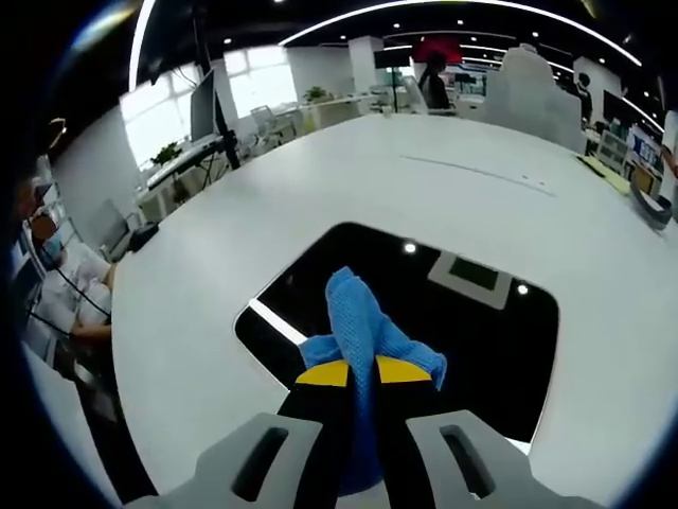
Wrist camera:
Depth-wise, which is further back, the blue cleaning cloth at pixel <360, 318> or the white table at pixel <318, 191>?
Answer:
The white table.
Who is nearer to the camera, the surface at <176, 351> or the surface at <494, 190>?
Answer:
The surface at <176, 351>.
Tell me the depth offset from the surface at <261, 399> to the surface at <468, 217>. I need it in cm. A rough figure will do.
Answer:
Approximately 10 centimeters.
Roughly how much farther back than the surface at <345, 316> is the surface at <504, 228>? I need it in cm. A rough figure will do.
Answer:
Approximately 8 centimeters.
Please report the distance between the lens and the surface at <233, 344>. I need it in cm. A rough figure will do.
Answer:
Approximately 15 centimeters.
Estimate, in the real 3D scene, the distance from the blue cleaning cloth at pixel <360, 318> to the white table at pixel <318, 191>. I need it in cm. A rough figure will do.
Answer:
Approximately 25 centimeters.
